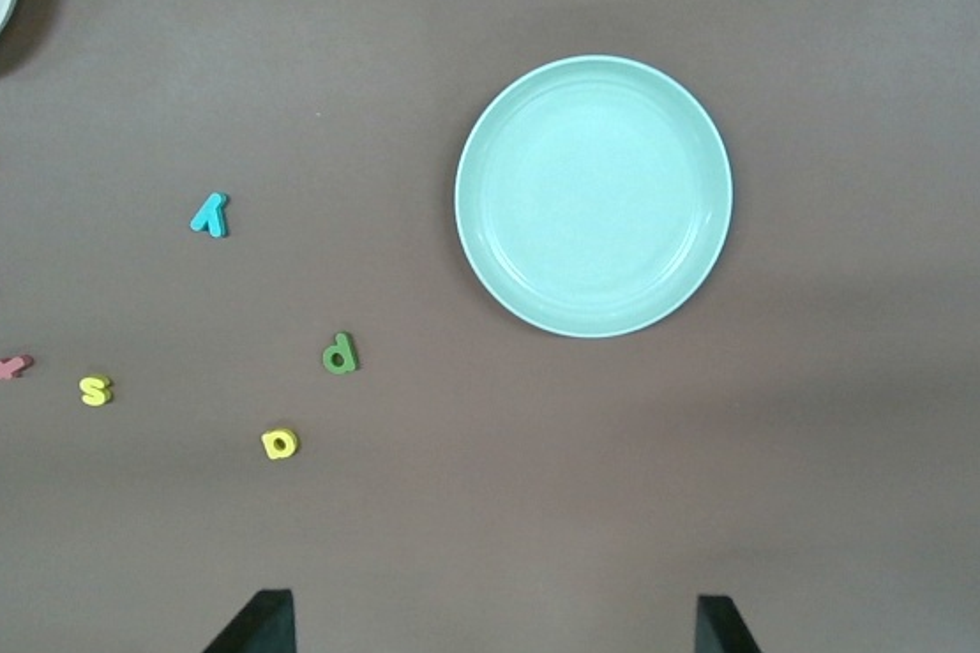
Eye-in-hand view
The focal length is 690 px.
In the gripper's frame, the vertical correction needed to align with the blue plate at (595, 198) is 0.140 meters up.
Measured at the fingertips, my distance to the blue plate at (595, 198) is 0.394 meters.
